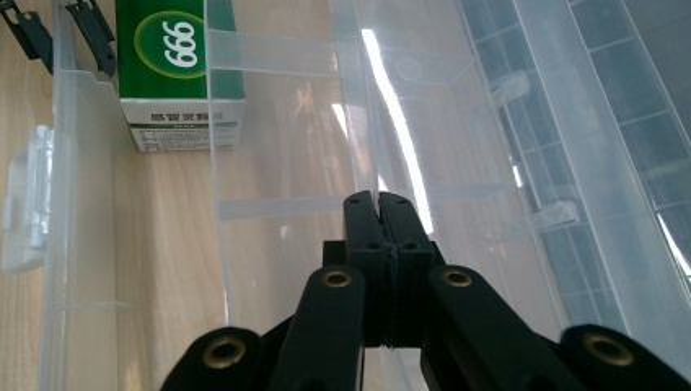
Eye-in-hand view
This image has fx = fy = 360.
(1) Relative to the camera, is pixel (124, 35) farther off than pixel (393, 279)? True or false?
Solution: True.
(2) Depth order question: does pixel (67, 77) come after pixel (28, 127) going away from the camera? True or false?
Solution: False.
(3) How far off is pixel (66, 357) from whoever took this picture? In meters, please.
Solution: The camera is 0.155 m from pixel (66, 357).
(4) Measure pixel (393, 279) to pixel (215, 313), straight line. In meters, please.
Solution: About 0.231 m apart.
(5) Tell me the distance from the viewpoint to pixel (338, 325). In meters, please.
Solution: It's 0.059 m away.
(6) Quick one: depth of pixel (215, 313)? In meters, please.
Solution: 0.269 m or so.
